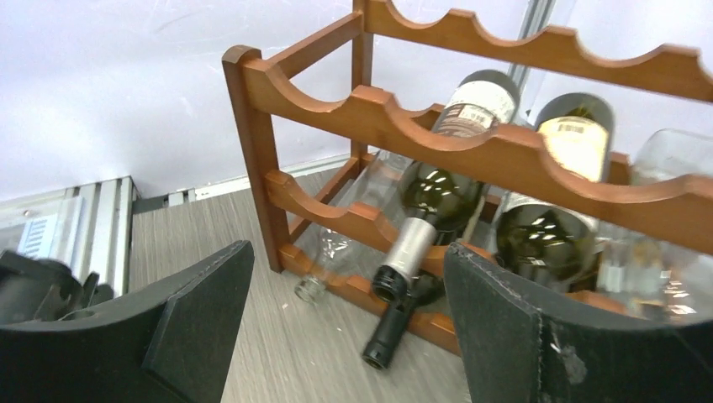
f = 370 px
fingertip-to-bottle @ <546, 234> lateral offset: right: 15.3 centimetres
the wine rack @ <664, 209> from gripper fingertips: 17.1 centimetres
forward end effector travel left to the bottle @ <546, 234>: 8.0 centimetres
